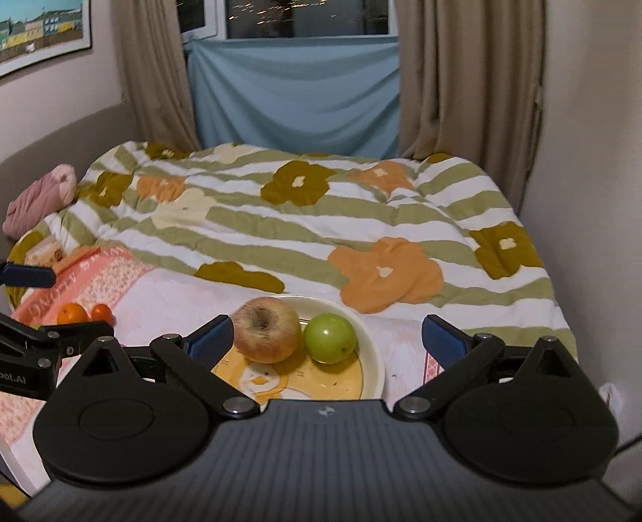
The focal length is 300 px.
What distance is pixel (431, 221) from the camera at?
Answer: The depth is 791 millimeters.
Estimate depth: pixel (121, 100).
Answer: 1331 millimeters or so.
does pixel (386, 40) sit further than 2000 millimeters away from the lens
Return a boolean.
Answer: false
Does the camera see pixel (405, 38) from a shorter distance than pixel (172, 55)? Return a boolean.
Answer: true
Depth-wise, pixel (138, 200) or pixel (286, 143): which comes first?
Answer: That's pixel (138, 200).
